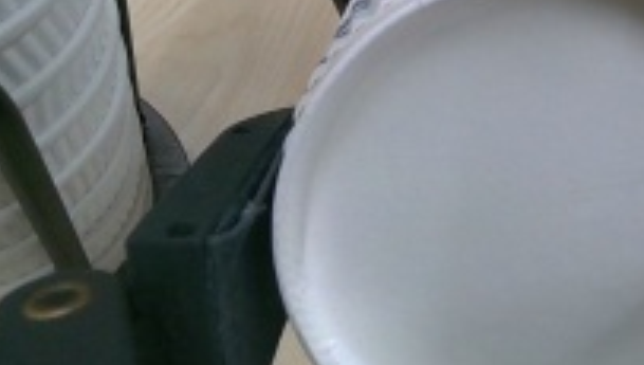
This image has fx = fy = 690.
The picture puts the surface at (x=553, y=284) at a depth of 0.079 m.
Between the surface at (x=553, y=284) and the surface at (x=464, y=207), the distance is 0.014 m.
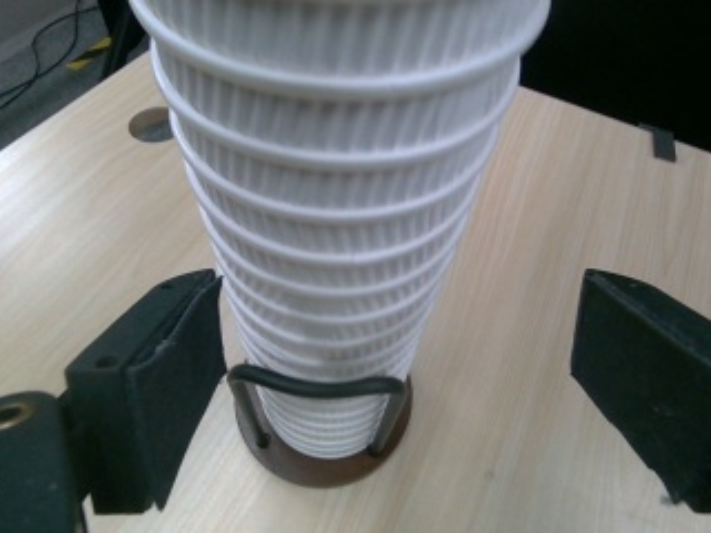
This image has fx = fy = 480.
The picture puts the surface at (x=621, y=220) at a depth of 0.416 m.
Between the surface at (x=469, y=414) and the surface at (x=54, y=320), the distance is 0.275 m.
